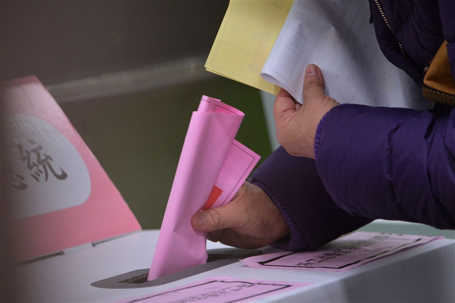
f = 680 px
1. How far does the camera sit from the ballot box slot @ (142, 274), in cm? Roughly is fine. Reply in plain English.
85 centimetres, roughly.
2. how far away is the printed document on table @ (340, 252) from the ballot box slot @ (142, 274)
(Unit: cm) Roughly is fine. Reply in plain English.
About 25 centimetres, straight-line.
